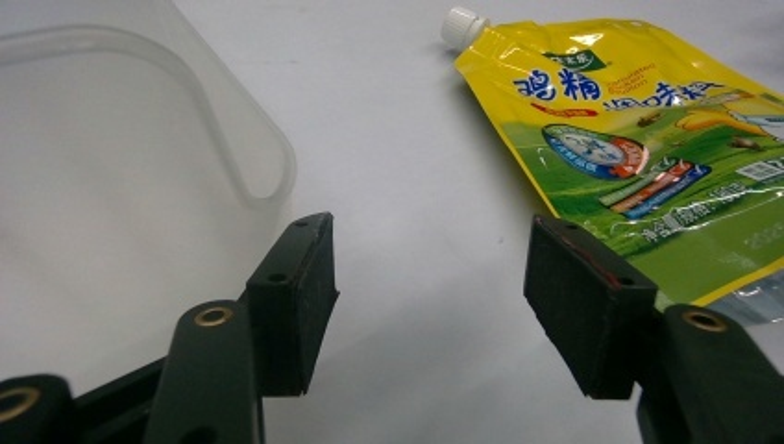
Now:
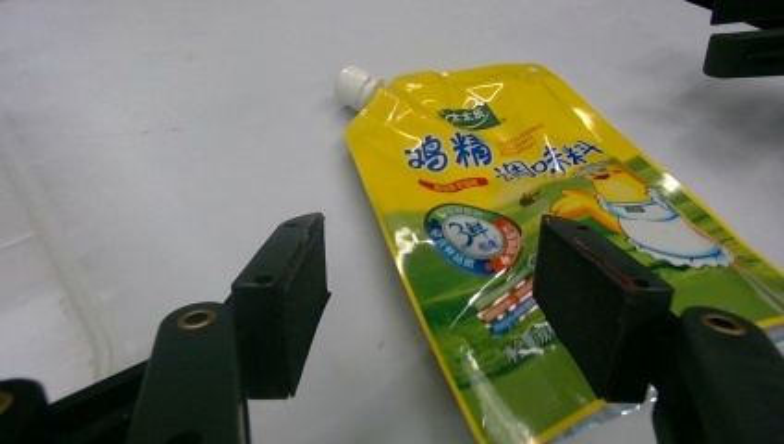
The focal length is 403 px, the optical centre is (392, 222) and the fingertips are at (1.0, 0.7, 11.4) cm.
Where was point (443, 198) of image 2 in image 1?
[556, 119]
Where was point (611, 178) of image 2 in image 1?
[742, 100]
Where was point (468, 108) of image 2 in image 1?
[571, 53]
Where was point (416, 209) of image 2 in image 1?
[533, 123]
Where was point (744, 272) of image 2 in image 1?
out of view
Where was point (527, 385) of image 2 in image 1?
[674, 259]
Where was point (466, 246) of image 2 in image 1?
[587, 154]
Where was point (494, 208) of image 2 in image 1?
[609, 130]
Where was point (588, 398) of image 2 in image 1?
[759, 263]
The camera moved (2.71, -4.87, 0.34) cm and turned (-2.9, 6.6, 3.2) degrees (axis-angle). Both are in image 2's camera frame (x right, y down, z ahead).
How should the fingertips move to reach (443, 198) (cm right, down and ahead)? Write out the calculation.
Same point in image 1: (556, 119)
Lens distortion: small
Corrected for the turn = (556, 119) rotated by (2.9, -6.6, -3.2) degrees = (500, 94)
Shift in y = 94 − 198 = -104 px
Pixels from centre = 94 − 222 = -128 px
Depth = (focal length × move down − pixels from centre × move ahead) / shift = (403 × (-4.87) − (-128) × 0.34) / (-104) = (-1962.61 − (-43.52)) / (-104) = -1919.09 / (-104) = 18.5 cm
Right of the camera = (x − centre x) × depth / focal length = (443 − 392) × 18.5 / 403 = 2.3 cm
Down from the camera = (y − centre y) × depth / focal length = (198 − 222) × 18.5 / 403 = -1.1 cm
Offset = (right, down, depth) − fingertips = (2.3, -1.1, 18.5) − (1.0, 0.7, 11.4) = (1.3, -1.8, 7.1) cm
If I closed now, would that point be between the fingertips? no
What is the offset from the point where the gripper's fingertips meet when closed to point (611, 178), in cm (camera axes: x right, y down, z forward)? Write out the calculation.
Same point in image 1: (742, 100)
Lens distortion: small
Corrected for the turn = (742, 100) rotated by (2.9, -6.6, -3.2) degrees = (666, 72)
Shift in y = 72 − 178 = -106 px
Pixels from centre = 72 − 222 = -150 px
Depth = (focal length × move down − pixels from centre × move ahead) / shift = (403 × (-4.87) − (-150) × 0.34) / (-106) = (-1962.61 − (-51)) / (-106) = -1911.61 / (-106) = 18.0 cm
Right of the camera = (x − centre x) × depth / focal length = (611 − 392) × 18.0 / 403 = 9.8 cm
Down from the camera = (y − centre y) × depth / focal length = (178 − 222) × 18.0 / 403 = -2.0 cm
Offset = (right, down, depth) − fingertips = (9.8, -2.0, 18.0) − (1.0, 0.7, 11.4) = (8.8, -2.7, 6.6) cm
If I closed now, would that point be between the fingertips? no
